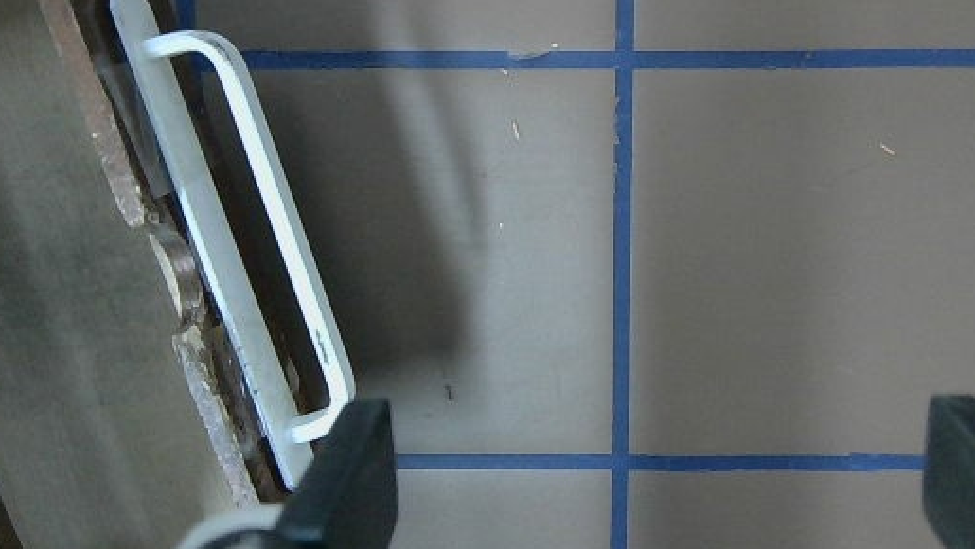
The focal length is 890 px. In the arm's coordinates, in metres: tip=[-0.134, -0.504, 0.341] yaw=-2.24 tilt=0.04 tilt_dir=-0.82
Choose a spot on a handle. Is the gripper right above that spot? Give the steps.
Handle: at (148, 48)
Going straight down, the gripper lands at: (625, 175)
Offset right in the picture: about -0.175 m
Offset up in the picture: about 0.070 m
Picture right, in the arm's axes = (cos(yaw), sin(yaw)) = (cos(-2.24), sin(-2.24)) = (-0.620, -0.784)
Picture up, in the arm's axes = (-sin(yaw), cos(yaw)) = (0.784, -0.620)
Move = offset right * picture right + offset up * picture up = -0.175 * (-0.620, -0.784) + 0.070 * (0.784, -0.620) = (0.163, 0.094) m
New position = tip + move = (-0.134, -0.504) + (0.163, 0.094) = (0.029, -0.410) m
Length of the move = sqrt(0.163^2 + 0.094^2) = 0.188 m
Lined up (within 0.02 m)? 0.188 >= 0.02, so no
